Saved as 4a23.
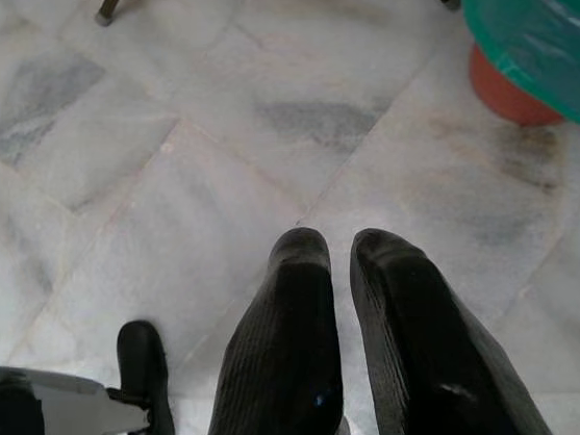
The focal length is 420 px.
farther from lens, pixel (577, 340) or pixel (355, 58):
pixel (355, 58)
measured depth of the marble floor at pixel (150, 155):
71.9 centimeters
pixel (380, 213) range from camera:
66.9 centimeters
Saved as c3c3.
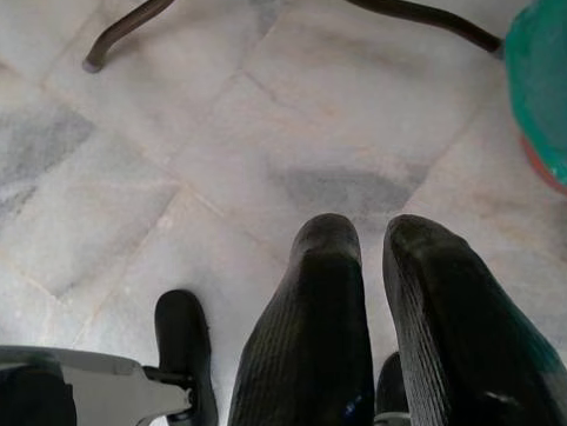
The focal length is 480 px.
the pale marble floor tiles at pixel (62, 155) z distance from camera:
76.2 centimeters
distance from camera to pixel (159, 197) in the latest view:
71.8 centimeters
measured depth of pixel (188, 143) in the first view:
71.6 centimeters
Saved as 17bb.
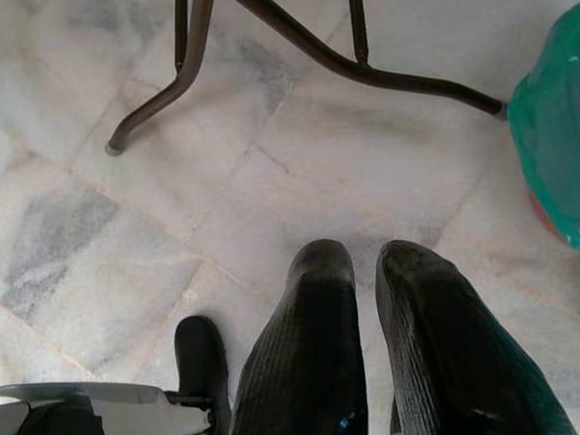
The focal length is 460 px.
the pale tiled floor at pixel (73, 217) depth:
78.1 centimeters
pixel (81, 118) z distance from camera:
83.0 centimeters
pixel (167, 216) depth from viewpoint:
74.3 centimeters
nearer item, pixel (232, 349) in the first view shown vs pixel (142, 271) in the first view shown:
pixel (232, 349) in the first view shown
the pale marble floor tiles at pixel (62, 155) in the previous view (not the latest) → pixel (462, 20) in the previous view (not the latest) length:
62.7 centimeters
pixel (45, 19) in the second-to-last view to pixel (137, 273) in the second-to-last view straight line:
48.8 centimeters
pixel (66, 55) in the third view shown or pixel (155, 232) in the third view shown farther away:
pixel (66, 55) in the third view shown
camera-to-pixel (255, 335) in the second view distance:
7.0 centimeters
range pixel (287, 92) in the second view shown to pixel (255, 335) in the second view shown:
67.0 centimeters
